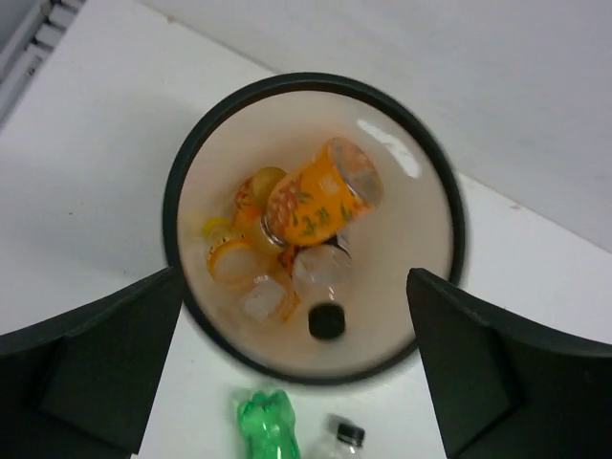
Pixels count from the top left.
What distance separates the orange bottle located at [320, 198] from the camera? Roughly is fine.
about 28 centimetres
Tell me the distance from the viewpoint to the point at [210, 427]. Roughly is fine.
about 41 centimetres
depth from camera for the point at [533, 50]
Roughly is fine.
about 33 centimetres
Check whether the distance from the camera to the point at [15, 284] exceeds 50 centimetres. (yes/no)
no
